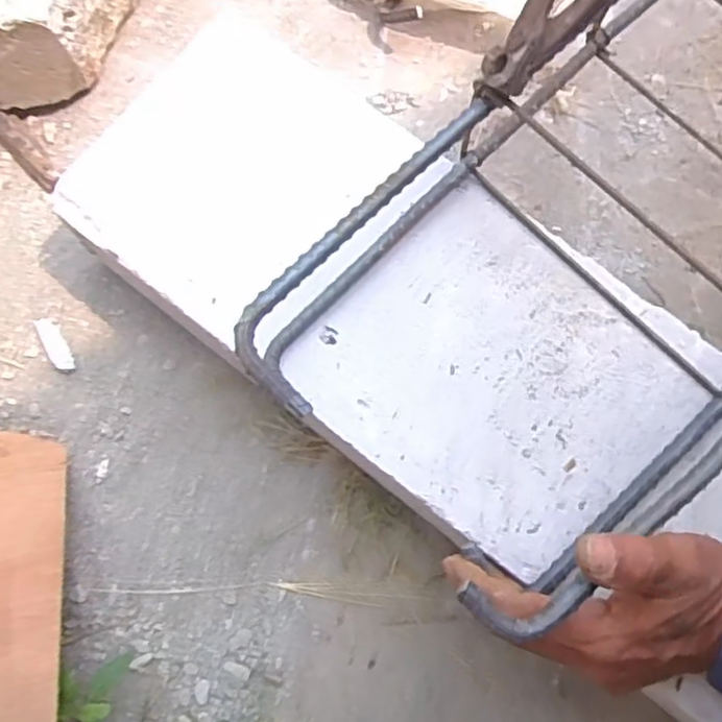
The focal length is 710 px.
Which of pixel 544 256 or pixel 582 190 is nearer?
pixel 544 256

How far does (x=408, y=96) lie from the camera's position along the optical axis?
626mm

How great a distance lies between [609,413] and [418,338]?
0.432ft

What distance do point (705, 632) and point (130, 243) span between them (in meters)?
0.412

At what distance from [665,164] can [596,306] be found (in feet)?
0.735

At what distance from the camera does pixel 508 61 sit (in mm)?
385

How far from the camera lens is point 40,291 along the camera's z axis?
1.860ft

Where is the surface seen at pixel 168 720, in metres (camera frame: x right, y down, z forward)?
(-0.134, 0.251, 0.496)

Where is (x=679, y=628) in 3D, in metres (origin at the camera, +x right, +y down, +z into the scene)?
(0.161, 0.135, 0.359)

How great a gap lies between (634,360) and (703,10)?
1.273ft

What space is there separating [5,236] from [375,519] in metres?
0.374

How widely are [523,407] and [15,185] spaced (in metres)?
0.452

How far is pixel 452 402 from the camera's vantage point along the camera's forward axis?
0.457 metres

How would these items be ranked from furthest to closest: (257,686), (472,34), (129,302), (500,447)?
(472,34) > (129,302) > (257,686) > (500,447)

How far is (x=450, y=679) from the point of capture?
51.3 cm

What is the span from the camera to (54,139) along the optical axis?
61.2cm

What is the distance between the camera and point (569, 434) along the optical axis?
1.486 feet

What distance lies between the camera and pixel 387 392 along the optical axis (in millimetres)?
458

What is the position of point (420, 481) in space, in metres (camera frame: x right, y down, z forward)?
(0.038, 0.075, 0.445)

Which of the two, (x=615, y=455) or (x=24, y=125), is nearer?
(x=615, y=455)

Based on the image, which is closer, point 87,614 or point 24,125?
point 87,614

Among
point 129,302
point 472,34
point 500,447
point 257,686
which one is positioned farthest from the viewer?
point 472,34

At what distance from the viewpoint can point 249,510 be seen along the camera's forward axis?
1.753ft
